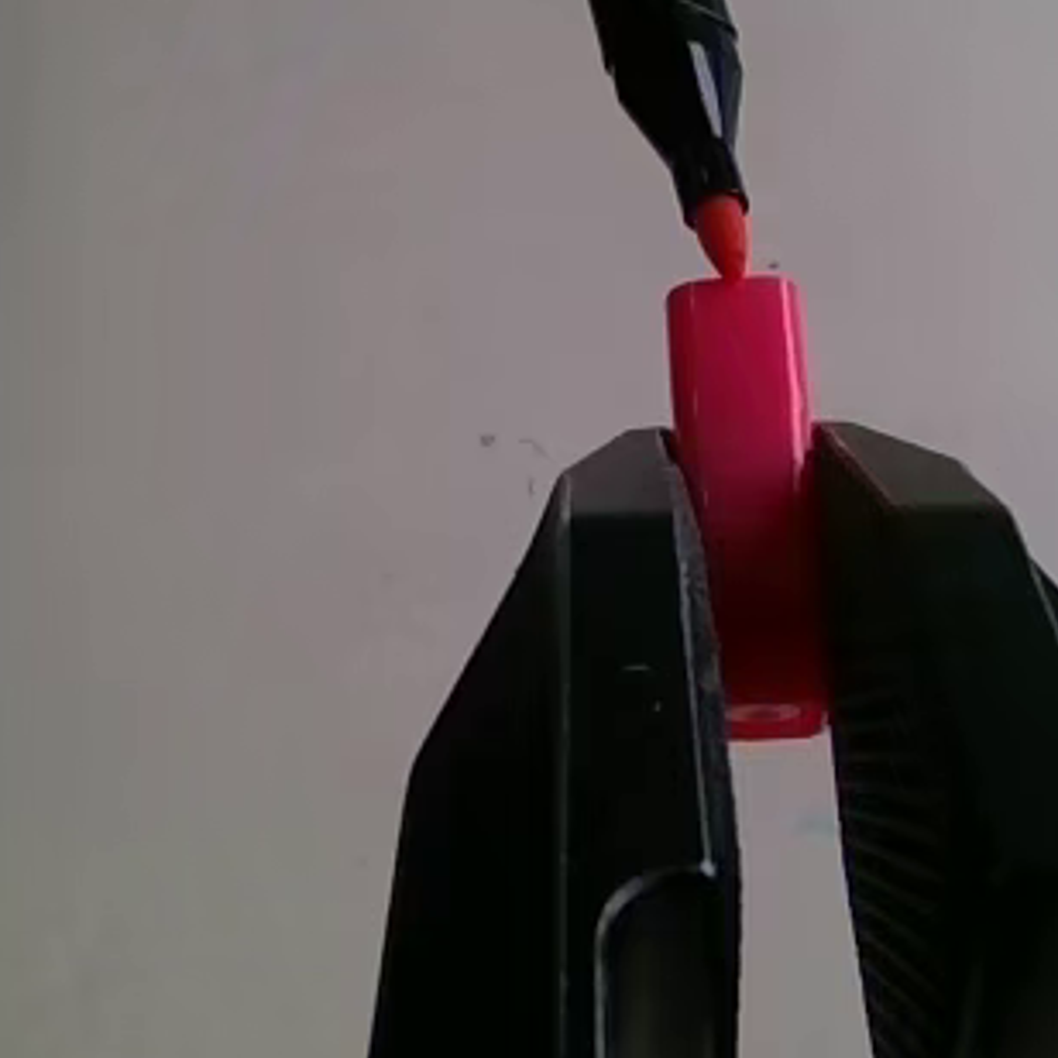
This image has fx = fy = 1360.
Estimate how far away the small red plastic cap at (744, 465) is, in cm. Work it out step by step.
Real size ≈ 3.3 cm
Edges: (731, 279), (765, 738)
Apparent size = sqrt((765 - 731)^2 + (738 - 279)^2) = 460 px
Distance = focal length * real size / apparent size = 1360 * 3.3 / 460 = 9.8 cm
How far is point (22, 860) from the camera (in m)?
0.170
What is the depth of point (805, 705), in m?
0.092
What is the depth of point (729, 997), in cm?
6.2
